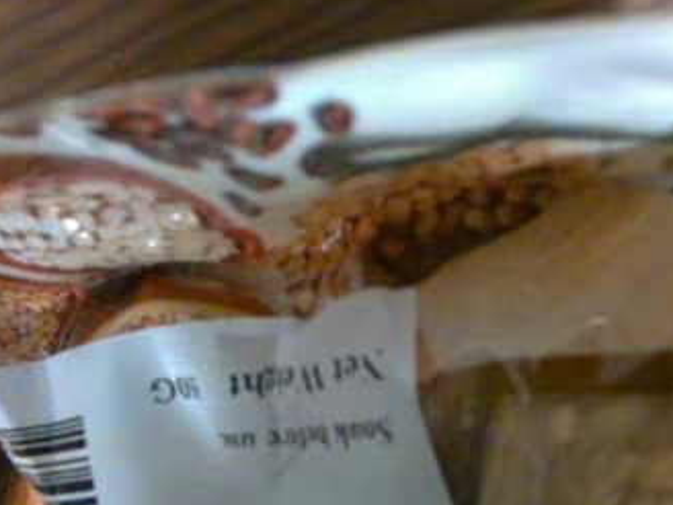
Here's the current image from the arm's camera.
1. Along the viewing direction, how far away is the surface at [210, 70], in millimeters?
80 mm
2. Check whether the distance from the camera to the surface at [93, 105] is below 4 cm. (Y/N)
N
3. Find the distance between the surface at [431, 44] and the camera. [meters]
0.077 m
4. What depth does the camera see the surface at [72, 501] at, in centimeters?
9.4 cm
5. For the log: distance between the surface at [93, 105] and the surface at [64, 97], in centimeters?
0.4 cm
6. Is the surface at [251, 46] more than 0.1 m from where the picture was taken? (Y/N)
N
